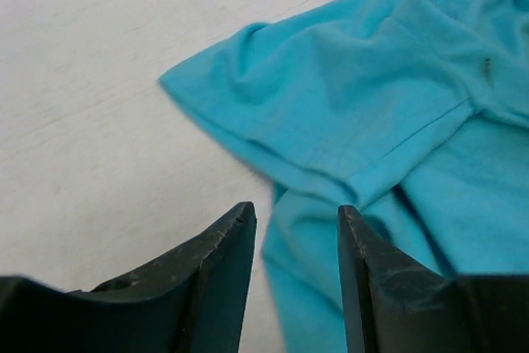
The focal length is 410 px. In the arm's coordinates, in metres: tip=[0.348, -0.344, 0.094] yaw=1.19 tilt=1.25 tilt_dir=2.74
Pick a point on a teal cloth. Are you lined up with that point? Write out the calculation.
Teal cloth: at (423, 101)
Where the gripper would land, going straight down: (292, 239)
Offset right in the picture ≈ 0.061 m
Offset up in the picture ≈ 0.062 m
Picture right, in the arm's axes = (cos(yaw), sin(yaw)) = (cos(1.19), sin(1.19)) = (0.372, 0.928)
Picture up, in the arm's axes = (-sin(yaw), cos(yaw)) = (-0.928, 0.372)
Move = offset right * picture right + offset up * picture up = 0.061 * (0.372, 0.928) + 0.062 * (-0.928, 0.372) = (-0.035, 0.080) m
New position = tip + move = (0.348, -0.344) + (-0.035, 0.080) = (0.313, -0.264) m
Distance to move = sqrt((-0.035)^2 + 0.080^2) = 0.087 m
Lined up (within 0.02 m)? 0.087 >= 0.02, so no
